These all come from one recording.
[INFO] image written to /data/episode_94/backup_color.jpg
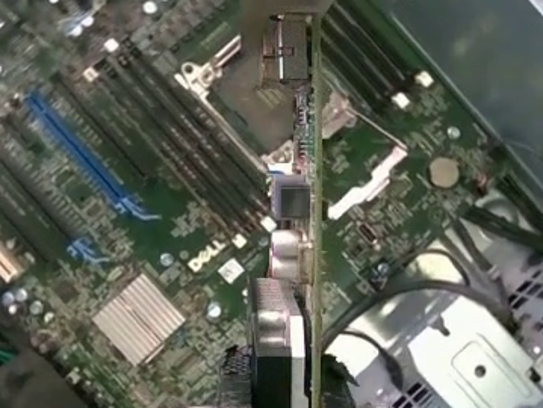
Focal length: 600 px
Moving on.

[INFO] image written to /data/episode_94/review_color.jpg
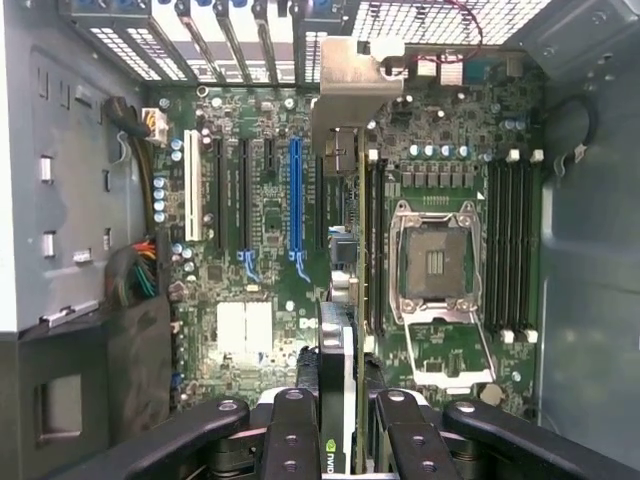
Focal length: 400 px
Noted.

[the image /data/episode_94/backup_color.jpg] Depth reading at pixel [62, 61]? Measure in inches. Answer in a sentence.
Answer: Its depth is about 15.0 inches.
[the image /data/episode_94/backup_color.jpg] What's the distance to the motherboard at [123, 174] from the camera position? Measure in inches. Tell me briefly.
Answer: Close to 15.0 inches.
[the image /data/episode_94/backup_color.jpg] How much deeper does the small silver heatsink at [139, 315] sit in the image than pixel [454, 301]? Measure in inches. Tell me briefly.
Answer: Close to 2.4 inches.
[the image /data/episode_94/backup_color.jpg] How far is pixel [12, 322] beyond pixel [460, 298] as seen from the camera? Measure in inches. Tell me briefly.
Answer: Around 2.2 inches deeper.
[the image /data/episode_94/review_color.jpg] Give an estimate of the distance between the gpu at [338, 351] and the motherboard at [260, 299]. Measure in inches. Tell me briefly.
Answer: Around 8.0 inches.
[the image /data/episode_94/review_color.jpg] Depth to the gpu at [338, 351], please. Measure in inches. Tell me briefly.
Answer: Estimated at 5.0 inches.
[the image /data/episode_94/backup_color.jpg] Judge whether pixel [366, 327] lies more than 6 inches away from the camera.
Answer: yes
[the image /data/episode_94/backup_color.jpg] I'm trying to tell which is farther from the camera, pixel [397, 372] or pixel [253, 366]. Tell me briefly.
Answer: Looks like pixel [397, 372].
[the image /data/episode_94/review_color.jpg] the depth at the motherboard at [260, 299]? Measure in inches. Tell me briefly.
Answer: Depth: 12.8 inches.
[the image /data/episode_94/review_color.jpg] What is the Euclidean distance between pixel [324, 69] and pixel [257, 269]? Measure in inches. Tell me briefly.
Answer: Best guess: 9.0 inches.
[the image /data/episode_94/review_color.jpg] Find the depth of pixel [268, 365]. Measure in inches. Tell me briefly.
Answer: 13.0 inches, roughly.
